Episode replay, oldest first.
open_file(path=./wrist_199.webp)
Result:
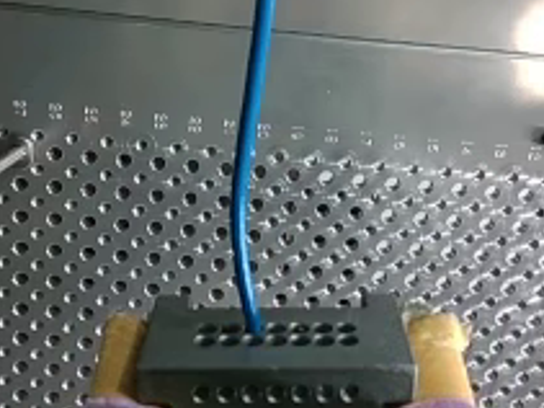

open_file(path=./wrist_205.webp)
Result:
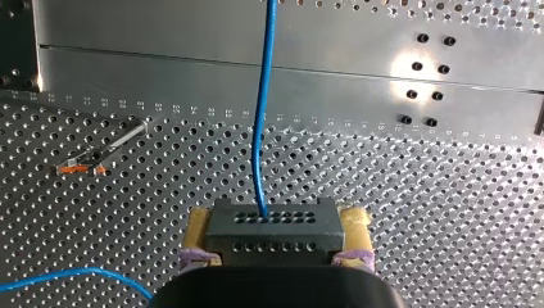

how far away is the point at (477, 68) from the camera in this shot It's 0.435 m away.
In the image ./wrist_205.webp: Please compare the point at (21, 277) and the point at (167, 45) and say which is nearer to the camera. That would be the point at (167, 45).
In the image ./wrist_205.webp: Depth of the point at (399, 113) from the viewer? 0.450 m from the camera.
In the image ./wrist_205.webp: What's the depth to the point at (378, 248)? Its depth is about 0.504 m.
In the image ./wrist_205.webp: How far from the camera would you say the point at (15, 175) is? The depth is 0.466 m.
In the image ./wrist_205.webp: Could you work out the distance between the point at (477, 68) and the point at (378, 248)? About 0.245 m, straight-line.
